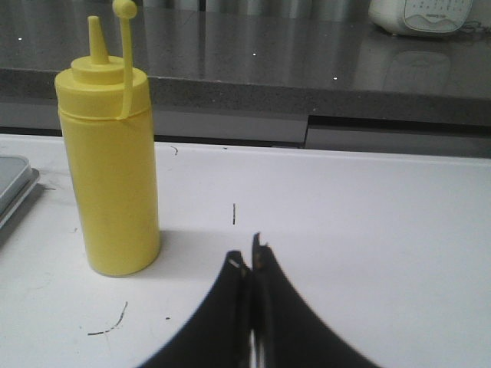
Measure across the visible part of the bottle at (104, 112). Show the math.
Physical size: about 19.7 cm
Edges: (92, 16), (126, 274)
Size in the image = sqrt((126 - 92)^2 + (274 - 16)^2) = 260 px
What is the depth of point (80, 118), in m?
0.244
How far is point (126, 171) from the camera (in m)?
0.269
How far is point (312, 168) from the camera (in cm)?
50.1
